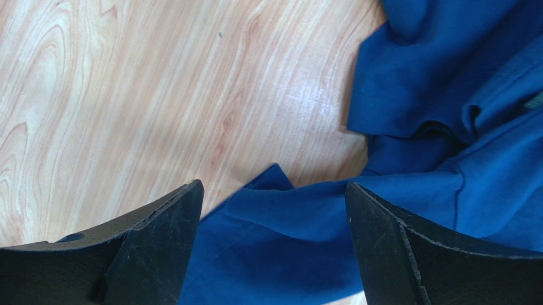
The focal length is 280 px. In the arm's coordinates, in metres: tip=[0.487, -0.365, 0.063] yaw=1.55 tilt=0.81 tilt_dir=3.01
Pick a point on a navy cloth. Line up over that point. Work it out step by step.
Navy cloth: at (449, 72)
Spot straight below the gripper: (267, 178)
Offset right in the image ~ 0.111 m
Offset up in the image ~ 0.069 m
Image right, in the arm's axes = (cos(yaw), sin(yaw)) = (cos(1.55), sin(1.55)) = (0.021, 1.000)
Image up, in the arm's axes = (-sin(yaw), cos(yaw)) = (-1.000, 0.021)
Move = offset right * image right + offset up * image up = 0.111 * (0.021, 1.000) + 0.069 * (-1.000, 0.021) = (-0.067, 0.112) m
Target = tip + move = (0.487, -0.365) + (-0.067, 0.112) = (0.420, -0.253) m
Distance to move = sqrt((-0.067)**2 + 0.112**2) = 0.131 m
Lined up before moving (within 0.02 m)? 0.131 >= 0.02, so no
